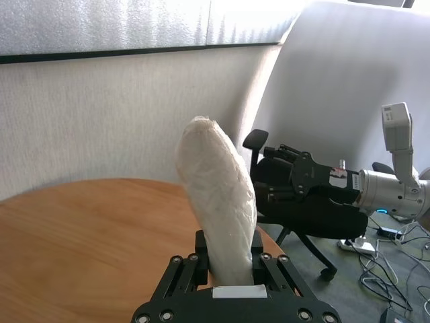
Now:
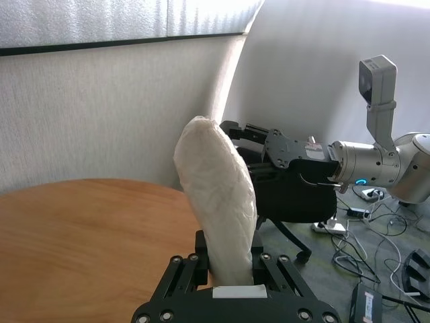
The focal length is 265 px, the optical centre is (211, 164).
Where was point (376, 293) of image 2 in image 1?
[407, 321]
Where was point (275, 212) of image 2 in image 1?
[300, 226]
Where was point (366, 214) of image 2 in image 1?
[398, 236]
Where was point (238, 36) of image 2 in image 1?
[273, 46]
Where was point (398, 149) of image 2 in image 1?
moved
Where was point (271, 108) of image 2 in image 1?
[303, 119]
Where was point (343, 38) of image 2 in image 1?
[384, 50]
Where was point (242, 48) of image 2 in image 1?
[276, 58]
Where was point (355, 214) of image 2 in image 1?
[386, 234]
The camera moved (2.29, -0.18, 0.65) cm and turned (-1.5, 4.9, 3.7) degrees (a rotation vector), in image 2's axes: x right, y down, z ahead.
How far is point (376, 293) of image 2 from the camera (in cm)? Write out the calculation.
Match in image 1: (407, 321)
Lens distortion: small
Without the rotation = (407, 321) rotated by (1.5, -4.9, -3.7) degrees = (380, 292)
Disparity in x = 380 - 376 = 4 px, too small to triangulate
Depth ≈ 120.8 cm
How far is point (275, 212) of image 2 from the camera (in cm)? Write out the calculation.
Match in image 1: (300, 226)
Lens distortion: small
Without the rotation = (300, 226) rotated by (1.5, -4.9, -3.7) degrees = (278, 212)
Disparity in x = 278 - 275 = 3 px, too small to triangulate
Depth ≈ 108.9 cm
